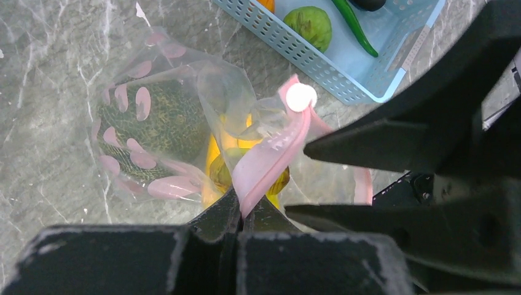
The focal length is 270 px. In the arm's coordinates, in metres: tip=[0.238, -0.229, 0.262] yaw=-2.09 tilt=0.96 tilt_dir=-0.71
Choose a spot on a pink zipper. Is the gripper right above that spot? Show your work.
Pink zipper: at (270, 157)
Going straight down, the gripper lands at: (210, 168)
Offset right in the image ~ 0.003 m
Offset up in the image ~ 0.012 m
Image right, in the arm's axes = (cos(yaw), sin(yaw)) = (cos(-2.09), sin(-2.09)) = (-0.496, -0.868)
Image up, in the arm's axes = (-sin(yaw), cos(yaw)) = (0.868, -0.496)
Move = offset right * image right + offset up * image up = 0.003 * (-0.496, -0.868) + 0.012 * (0.868, -0.496) = (0.009, -0.009) m
Goal = tip + move = (0.238, -0.229) + (0.009, -0.009) = (0.247, -0.238) m
Length of the move = sqrt(0.009**2 + (-0.009)**2) = 0.013 m
Lined up (within 0.02 m)? 0.013 < 0.02, so yes
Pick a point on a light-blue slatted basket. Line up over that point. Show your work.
Light-blue slatted basket: at (344, 80)
Going straight down, the gripper lands at: (210, 168)
Offset right in the image ~ 0.172 m
Offset up in the image ~ 0.124 m
Image right, in the arm's axes = (cos(yaw), sin(yaw)) = (cos(-2.09), sin(-2.09)) = (-0.496, -0.868)
Image up, in the arm's axes = (-sin(yaw), cos(yaw)) = (0.868, -0.496)
Move = offset right * image right + offset up * image up = 0.172 * (-0.496, -0.868) + 0.124 * (0.868, -0.496) = (0.022, -0.211) m
Goal = tip + move = (0.238, -0.229) + (0.022, -0.211) = (0.260, -0.440) m
Length of the move = sqrt(0.022**2 + (-0.211)**2) = 0.212 m
Lined up already (within 0.02 m)? 0.212 >= 0.02, so no
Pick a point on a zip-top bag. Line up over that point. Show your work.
Zip-top bag: at (142, 101)
Going straight down, the gripper lands at: (210, 168)
Offset right in the image ~ -0.095 m
Offset up in the image ~ 0.091 m
Image right, in the arm's axes = (cos(yaw), sin(yaw)) = (cos(-2.09), sin(-2.09)) = (-0.496, -0.868)
Image up, in the arm's axes = (-sin(yaw), cos(yaw)) = (0.868, -0.496)
Move = offset right * image right + offset up * image up = -0.095 * (-0.496, -0.868) + 0.091 * (0.868, -0.496) = (0.126, 0.037) m
Goal = tip + move = (0.238, -0.229) + (0.126, 0.037) = (0.364, -0.192) m
Length of the move = sqrt(0.126**2 + 0.037**2) = 0.131 m
Lined up already (within 0.02 m)? 0.131 >= 0.02, so no
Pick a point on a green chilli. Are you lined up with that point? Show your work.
Green chilli: at (356, 27)
Going straight down, the gripper lands at: (210, 168)
Offset right in the image ~ 0.230 m
Offset up in the image ~ 0.233 m
Image right, in the arm's axes = (cos(yaw), sin(yaw)) = (cos(-2.09), sin(-2.09)) = (-0.496, -0.868)
Image up, in the arm's axes = (-sin(yaw), cos(yaw)) = (0.868, -0.496)
Move = offset right * image right + offset up * image up = 0.230 * (-0.496, -0.868) + 0.233 * (0.868, -0.496) = (0.088, -0.315) m
Goal = tip + move = (0.238, -0.229) + (0.088, -0.315) = (0.326, -0.544) m
Length of the move = sqrt(0.088**2 + (-0.315)**2) = 0.327 m
Lined up (within 0.02 m)? 0.327 >= 0.02, so no
